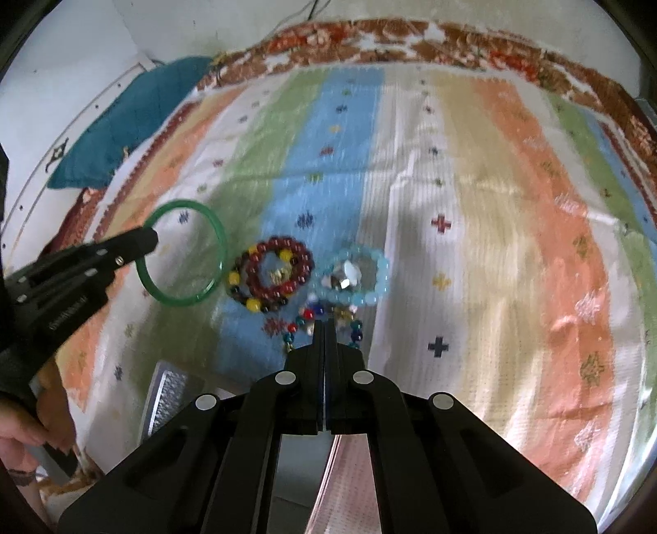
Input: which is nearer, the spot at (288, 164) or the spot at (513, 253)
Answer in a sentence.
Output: The spot at (513, 253) sits closer.
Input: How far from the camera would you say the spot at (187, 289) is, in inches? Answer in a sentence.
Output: The spot at (187, 289) sits about 10.0 in away.
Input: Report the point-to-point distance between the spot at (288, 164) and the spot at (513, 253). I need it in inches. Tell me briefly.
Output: Roughly 11.5 in in a straight line.
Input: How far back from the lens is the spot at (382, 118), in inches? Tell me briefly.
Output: 12.7 in, roughly.
